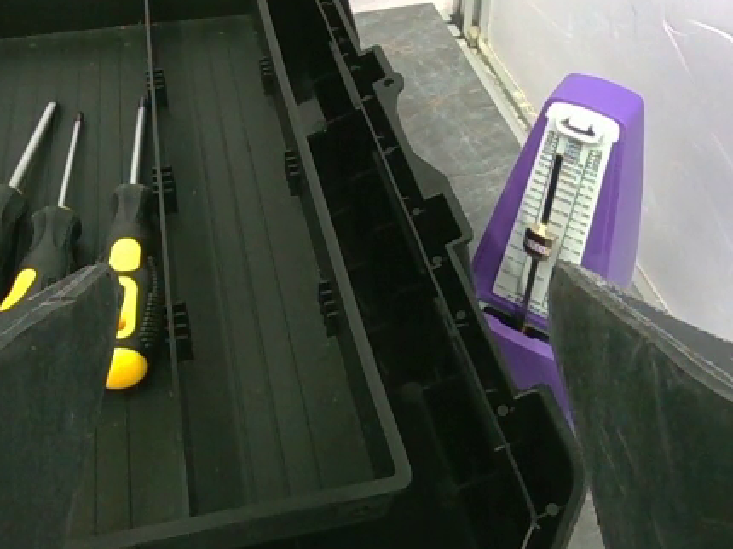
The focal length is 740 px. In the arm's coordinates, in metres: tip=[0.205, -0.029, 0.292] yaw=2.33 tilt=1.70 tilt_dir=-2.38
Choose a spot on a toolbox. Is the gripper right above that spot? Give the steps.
Toolbox: pixel (328, 444)
Going straight down, the gripper lands at: (346, 484)
Error right in the image ≈ -0.005 m
Error up in the image ≈ 0.013 m
Image right, in the arm's axes = (cos(yaw), sin(yaw)) = (cos(2.33), sin(2.33)) = (-0.688, 0.725)
Image up, in the arm's axes = (-sin(yaw), cos(yaw)) = (-0.725, -0.688)
Move = error right * image right + error up * image up = -0.005 * (-0.688, 0.725) + 0.013 * (-0.725, -0.688) = (-0.006, -0.013) m
New position = tip + move = (0.205, -0.029) + (-0.006, -0.013) = (0.199, -0.042) m
Distance to move = sqrt((-0.006)^2 + (-0.013)^2) = 0.014 m
Lined up (within 0.02 m)? 0.014 < 0.02, so yes
